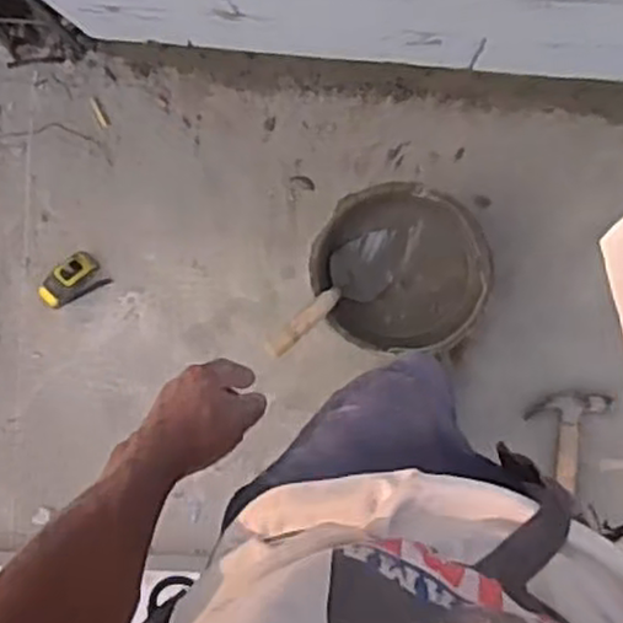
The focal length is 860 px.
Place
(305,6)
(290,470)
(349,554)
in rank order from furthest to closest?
1. (305,6)
2. (290,470)
3. (349,554)

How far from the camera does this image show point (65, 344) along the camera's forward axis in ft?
4.517

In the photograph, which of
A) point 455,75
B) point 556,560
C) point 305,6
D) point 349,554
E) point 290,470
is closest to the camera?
point 349,554

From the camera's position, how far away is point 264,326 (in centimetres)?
137.0

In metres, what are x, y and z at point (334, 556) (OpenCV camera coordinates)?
(0.009, 0.099, 0.357)

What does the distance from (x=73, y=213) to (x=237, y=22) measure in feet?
1.471

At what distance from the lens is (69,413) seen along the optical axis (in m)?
1.391

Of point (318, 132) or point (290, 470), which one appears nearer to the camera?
point (290, 470)

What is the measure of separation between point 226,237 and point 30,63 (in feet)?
1.389

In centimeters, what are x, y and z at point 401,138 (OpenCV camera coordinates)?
(13.7, -26.8, 132.5)

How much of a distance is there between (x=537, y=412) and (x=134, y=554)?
0.940 metres

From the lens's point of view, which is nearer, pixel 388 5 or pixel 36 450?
pixel 388 5

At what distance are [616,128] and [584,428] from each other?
1.456 feet

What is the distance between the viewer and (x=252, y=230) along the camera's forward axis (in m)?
1.359

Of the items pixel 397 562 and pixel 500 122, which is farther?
pixel 500 122

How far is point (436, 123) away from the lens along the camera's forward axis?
1.314 metres

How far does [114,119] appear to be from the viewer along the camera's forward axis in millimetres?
1359

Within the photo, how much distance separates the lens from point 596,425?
131.6 cm

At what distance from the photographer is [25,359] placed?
4.533 ft

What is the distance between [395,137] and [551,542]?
3.094 feet

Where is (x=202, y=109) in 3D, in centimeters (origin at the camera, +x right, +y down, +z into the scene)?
(-17.4, -32.0, 134.2)

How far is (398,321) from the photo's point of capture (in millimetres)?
1247

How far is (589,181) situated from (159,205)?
2.162 feet
